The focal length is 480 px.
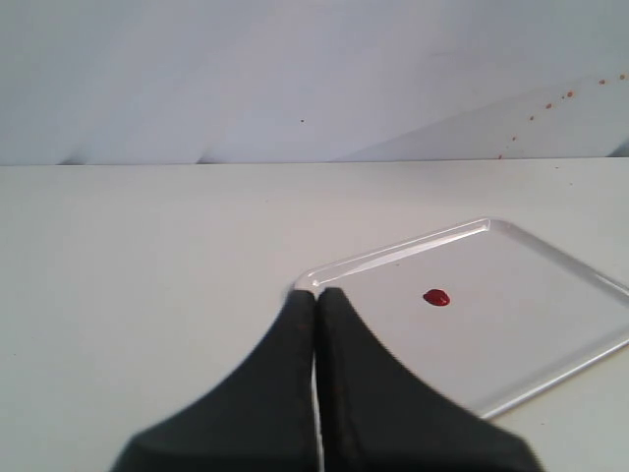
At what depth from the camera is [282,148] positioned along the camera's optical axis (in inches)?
28.30

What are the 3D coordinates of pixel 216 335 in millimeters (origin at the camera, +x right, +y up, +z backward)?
(-79, -100, -401)

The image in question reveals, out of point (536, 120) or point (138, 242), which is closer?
point (138, 242)

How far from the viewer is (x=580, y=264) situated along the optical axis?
47.5cm

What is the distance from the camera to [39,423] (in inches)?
13.05

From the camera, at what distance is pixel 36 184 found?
66.1 cm

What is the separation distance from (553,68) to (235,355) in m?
0.590

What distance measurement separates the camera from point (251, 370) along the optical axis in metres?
0.082

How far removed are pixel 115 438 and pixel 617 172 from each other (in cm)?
65.8

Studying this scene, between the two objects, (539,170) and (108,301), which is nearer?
(108,301)

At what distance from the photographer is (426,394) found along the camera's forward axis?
0.074 m

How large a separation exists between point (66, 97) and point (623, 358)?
2.236 feet

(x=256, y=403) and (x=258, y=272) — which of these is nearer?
(x=256, y=403)

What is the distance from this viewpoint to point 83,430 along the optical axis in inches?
12.84

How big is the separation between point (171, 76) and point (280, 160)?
0.192 m

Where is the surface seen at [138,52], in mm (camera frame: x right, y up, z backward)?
(-223, 206, -621)

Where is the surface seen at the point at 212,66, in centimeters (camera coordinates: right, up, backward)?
(-13.2, 19.5, -64.0)

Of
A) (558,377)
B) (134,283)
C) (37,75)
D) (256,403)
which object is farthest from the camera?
(37,75)

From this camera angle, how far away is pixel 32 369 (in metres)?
0.374

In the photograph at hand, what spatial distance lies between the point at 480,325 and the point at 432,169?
324 mm

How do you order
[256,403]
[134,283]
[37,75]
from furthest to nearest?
[37,75]
[134,283]
[256,403]

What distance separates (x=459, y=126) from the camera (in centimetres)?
72.8

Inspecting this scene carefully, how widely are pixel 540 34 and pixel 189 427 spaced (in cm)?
72.6
